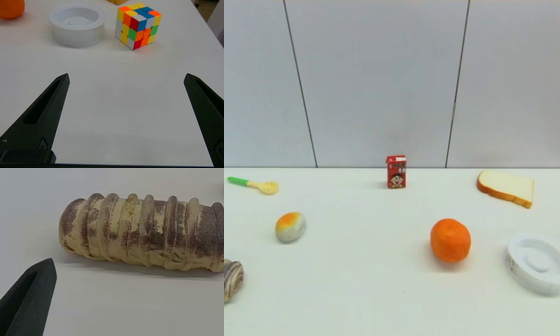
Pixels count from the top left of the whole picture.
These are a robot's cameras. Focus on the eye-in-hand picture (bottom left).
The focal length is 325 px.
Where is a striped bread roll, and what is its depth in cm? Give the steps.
Position in the image: (151, 232)
Edge pixels: (148, 266), (154, 199)
Size in the image = √((154 − 148)² + (266 − 199)²) = 67 px
True size ≈ 5.9 cm
Distance = focal length × true size / size in the image = 325 × 5.9 / 67 = 28.6 cm
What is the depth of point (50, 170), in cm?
45.4
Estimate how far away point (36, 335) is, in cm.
10.2
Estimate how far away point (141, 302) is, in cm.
26.9
